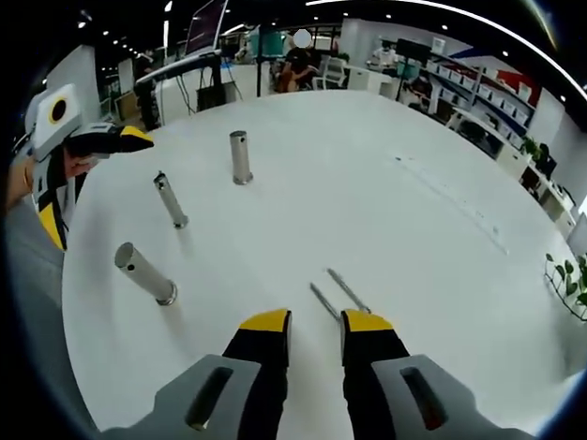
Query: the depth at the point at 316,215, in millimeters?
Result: Maybe 207 mm.
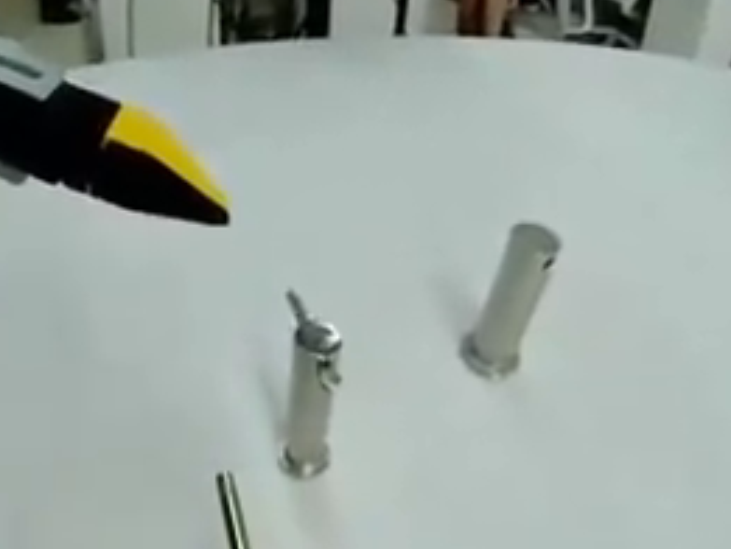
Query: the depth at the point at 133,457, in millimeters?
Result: Maybe 187 mm.
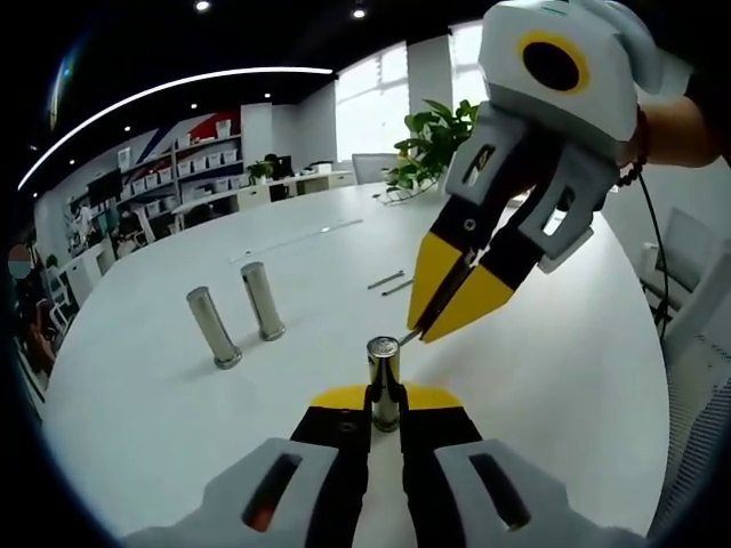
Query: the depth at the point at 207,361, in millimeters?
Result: Maybe 159 mm.
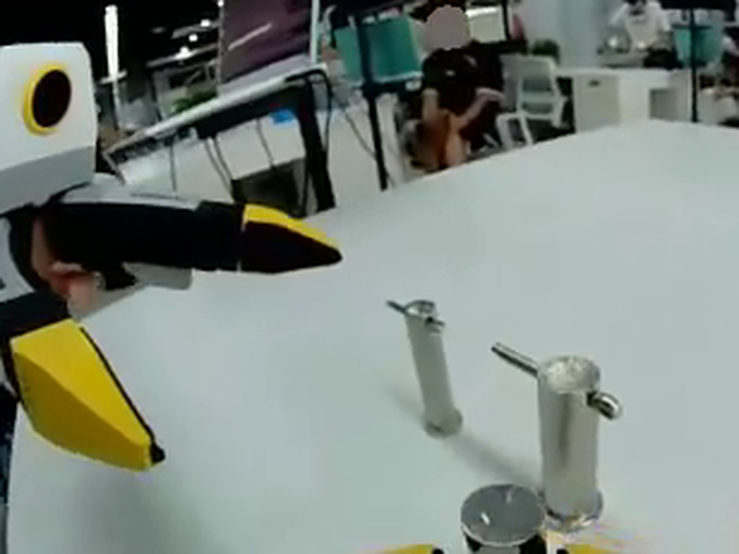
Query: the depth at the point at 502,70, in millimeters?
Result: Maybe 2479 mm.
